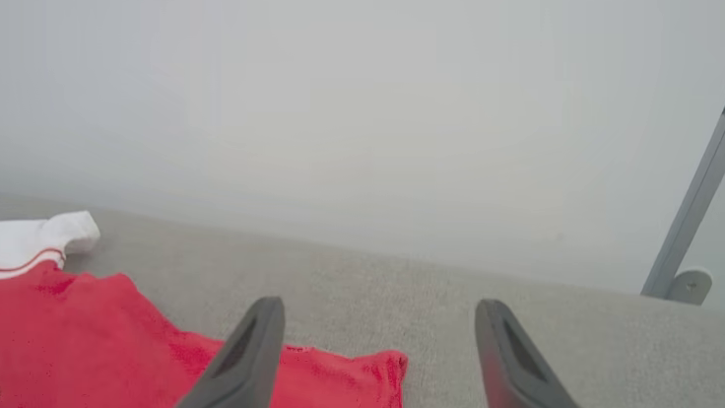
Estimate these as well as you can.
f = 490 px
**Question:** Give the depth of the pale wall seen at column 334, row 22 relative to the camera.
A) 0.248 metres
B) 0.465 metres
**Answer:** B

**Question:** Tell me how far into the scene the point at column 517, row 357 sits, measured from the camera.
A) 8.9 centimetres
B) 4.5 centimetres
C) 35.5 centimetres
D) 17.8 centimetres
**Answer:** A

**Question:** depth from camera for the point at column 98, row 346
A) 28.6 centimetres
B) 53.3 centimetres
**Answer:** A

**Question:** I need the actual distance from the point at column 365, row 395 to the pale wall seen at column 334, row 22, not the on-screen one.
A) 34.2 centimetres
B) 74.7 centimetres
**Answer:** A

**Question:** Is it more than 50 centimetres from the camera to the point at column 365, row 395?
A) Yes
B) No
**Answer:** B

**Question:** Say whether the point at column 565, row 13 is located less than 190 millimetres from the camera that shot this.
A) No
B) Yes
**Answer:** A

